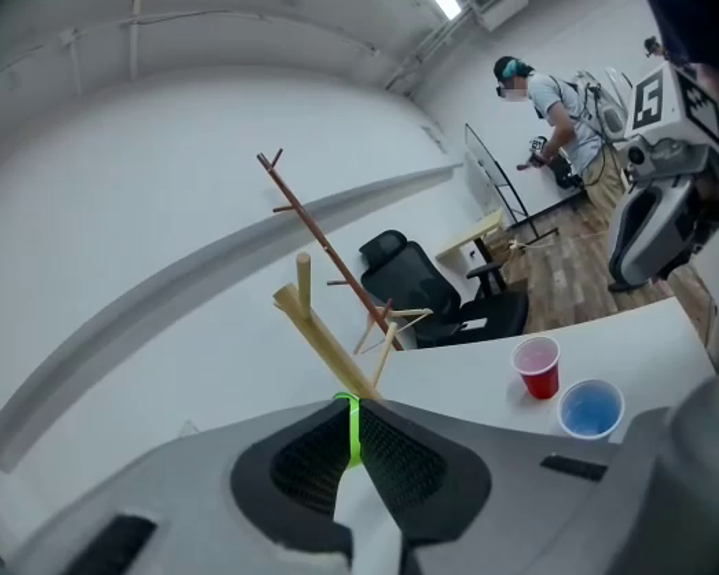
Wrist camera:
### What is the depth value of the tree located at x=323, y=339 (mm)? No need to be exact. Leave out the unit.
168

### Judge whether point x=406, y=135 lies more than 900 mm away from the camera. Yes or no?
Yes.

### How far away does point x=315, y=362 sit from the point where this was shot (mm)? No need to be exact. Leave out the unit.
945

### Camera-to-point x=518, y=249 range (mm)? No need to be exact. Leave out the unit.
2386

